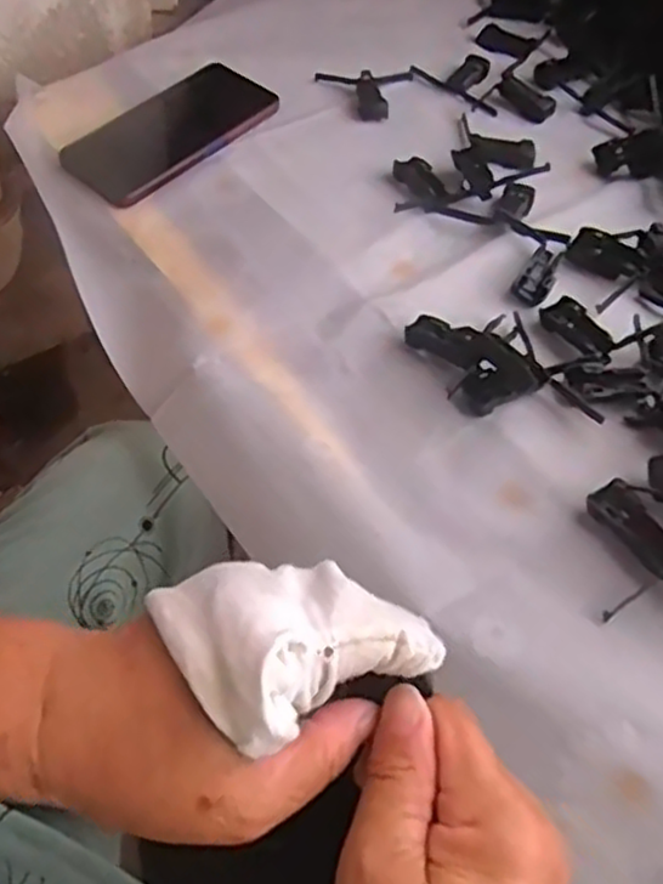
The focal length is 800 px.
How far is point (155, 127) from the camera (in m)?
0.600
